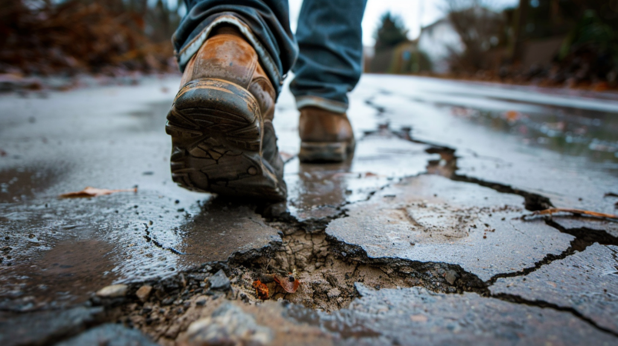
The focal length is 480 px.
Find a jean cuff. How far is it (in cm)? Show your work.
Position in the image: (247, 33)
Opposite edges: (194, 38), (283, 76)
Size in the image = sqrt((283 - 194)^2 + (76 - 38)^2) = 97 px
Real size ≈ 11.4 cm
Distance from the camera = focal length * real size / size in the image = 480 * 11.4 / 97 = 56.4 cm
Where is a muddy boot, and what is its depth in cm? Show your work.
Position in the image: (226, 123)
Opposite edges: (216, 30), (233, 195)
Size in the image = sqrt((233 - 216)^2 + (195 - 30)^2) = 166 px
Real size ≈ 18.1 cm
Distance from the camera = focal length * real size / size in the image = 480 * 18.1 / 166 = 52.3 cm
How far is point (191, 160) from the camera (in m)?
0.53
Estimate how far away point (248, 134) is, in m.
0.51
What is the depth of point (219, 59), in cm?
51.8
